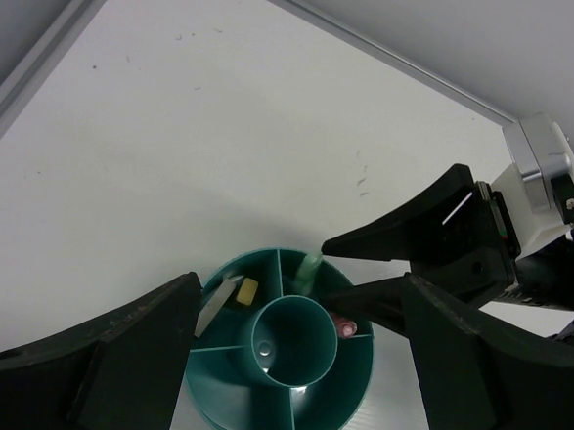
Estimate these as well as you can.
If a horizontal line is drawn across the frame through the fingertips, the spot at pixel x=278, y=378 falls below it.
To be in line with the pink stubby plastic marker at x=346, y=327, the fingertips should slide 3.0 cm to the right.
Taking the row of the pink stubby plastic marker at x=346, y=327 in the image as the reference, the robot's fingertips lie above it.
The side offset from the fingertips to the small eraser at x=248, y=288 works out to 5.0 cm to the left.
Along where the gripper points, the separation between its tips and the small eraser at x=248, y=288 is 9.3 cm.
